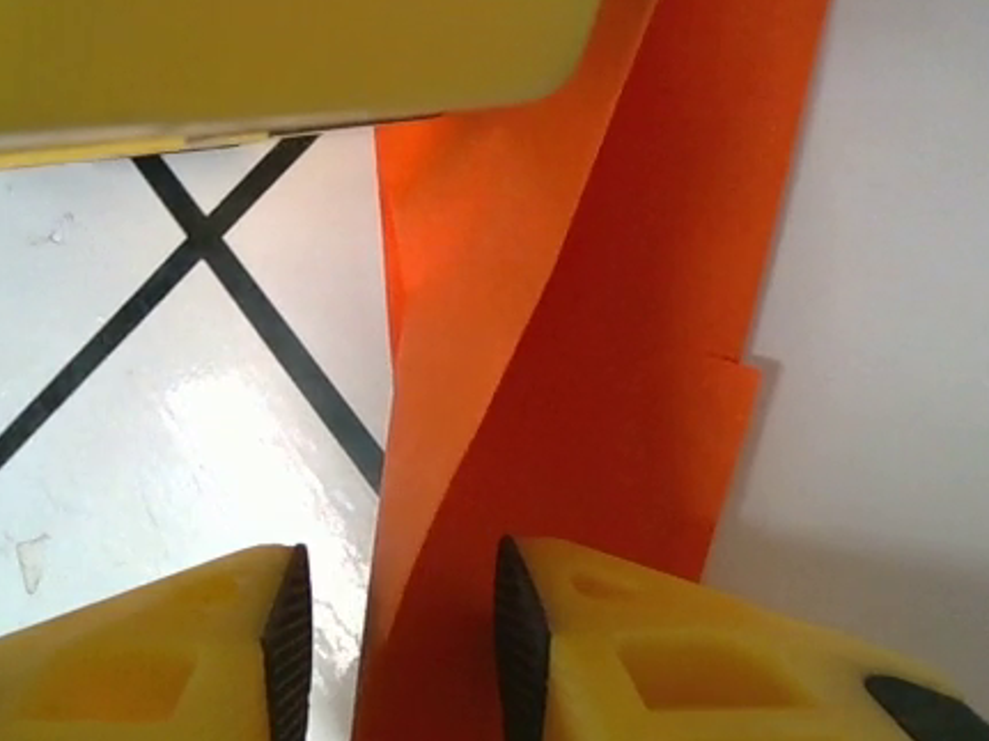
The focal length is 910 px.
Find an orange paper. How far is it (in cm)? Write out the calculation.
Pixel: (577, 235)
Edges: (383, 195), (760, 274)
Size in pixels = sqrt((760 - 383)^2 + (274 - 195)^2) = 385 px
Physical size: about 4.4 cm
Distance = focal length * physical size / size in pixels = 910 * 4.4 / 385 = 10.4 cm
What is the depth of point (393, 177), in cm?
11.2
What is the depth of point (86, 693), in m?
0.07
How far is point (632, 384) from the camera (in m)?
0.10
